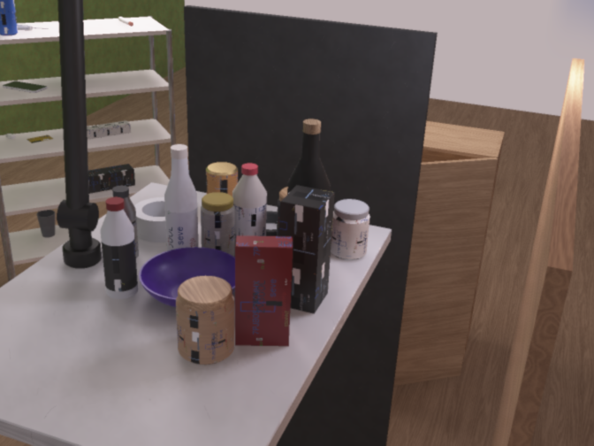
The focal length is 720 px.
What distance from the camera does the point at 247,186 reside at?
1.36m

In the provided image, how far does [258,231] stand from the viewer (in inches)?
54.85

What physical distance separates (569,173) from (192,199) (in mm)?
718

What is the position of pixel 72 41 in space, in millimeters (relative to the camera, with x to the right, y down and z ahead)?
(-380, -307, 1218)

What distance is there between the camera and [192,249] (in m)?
1.34

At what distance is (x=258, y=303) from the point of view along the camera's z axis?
1119mm

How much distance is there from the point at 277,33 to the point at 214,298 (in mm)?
822

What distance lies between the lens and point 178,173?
1.30 meters

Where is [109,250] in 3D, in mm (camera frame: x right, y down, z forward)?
(-319, 47, 1222)

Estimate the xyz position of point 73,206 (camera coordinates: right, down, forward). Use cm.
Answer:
(-40.6, -3.0, 130.8)

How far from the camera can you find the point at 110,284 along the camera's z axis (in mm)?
1253

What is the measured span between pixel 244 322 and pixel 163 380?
154mm

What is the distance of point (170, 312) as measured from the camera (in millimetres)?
1231

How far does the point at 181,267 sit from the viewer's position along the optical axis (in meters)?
1.33

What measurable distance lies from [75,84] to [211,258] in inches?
15.39

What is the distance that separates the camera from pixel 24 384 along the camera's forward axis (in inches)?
41.39

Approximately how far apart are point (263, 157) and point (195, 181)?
0.726ft

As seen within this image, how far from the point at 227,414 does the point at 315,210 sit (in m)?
0.35
